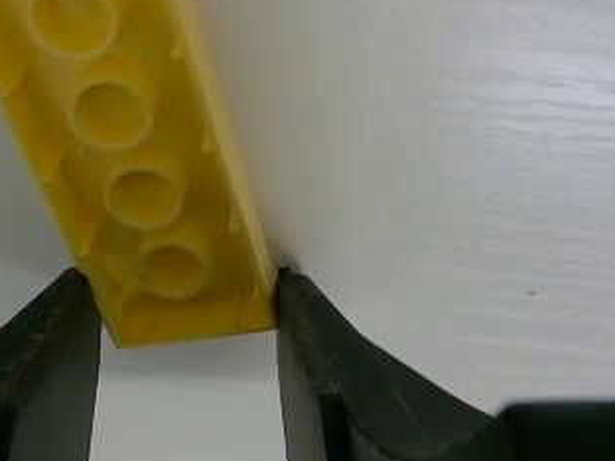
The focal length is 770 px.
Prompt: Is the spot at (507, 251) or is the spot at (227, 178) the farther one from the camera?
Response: The spot at (507, 251) is the farther one.

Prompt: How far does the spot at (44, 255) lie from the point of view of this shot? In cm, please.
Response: I'd estimate 14.5 centimeters.

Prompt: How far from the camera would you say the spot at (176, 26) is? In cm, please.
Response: I'd estimate 11.0 centimeters.

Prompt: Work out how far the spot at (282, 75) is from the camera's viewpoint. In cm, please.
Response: Roughly 12.3 centimeters from the viewpoint.

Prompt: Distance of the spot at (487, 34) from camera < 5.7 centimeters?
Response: no

